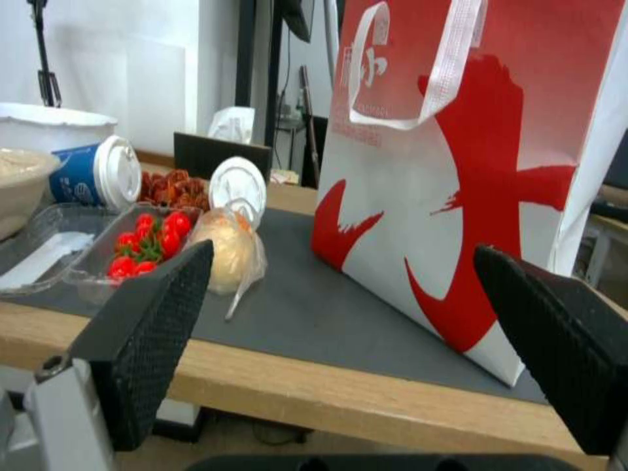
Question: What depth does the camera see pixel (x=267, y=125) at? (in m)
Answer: 1.443 m.

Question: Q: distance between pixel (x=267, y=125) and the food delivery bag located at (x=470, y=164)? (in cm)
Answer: Approximately 125.7 cm.

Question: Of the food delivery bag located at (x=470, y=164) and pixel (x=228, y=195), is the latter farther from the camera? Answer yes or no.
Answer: yes

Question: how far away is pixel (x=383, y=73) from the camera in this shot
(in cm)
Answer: Estimated at 33.7 cm.

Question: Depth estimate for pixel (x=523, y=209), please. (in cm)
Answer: Somewhere near 25.8 cm.

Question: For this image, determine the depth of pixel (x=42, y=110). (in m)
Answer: Estimated at 0.629 m.

